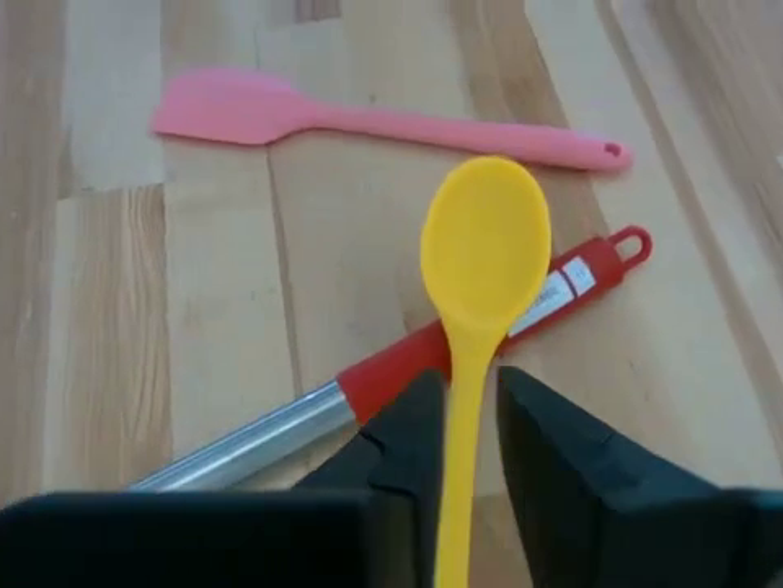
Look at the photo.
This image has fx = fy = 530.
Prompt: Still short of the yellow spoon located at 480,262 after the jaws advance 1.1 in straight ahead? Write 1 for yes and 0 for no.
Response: 1

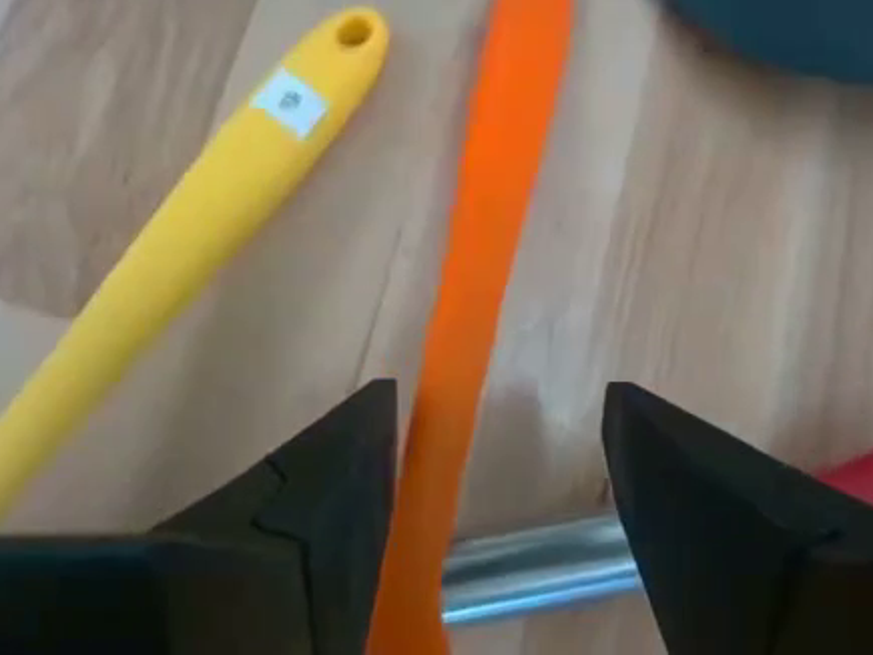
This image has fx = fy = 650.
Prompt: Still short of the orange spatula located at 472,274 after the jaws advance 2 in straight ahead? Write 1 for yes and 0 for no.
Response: 0

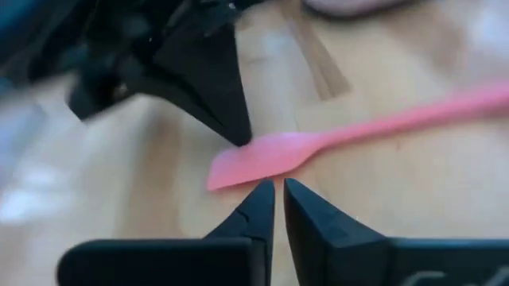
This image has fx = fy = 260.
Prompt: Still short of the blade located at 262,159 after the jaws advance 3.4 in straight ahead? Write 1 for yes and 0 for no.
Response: 0

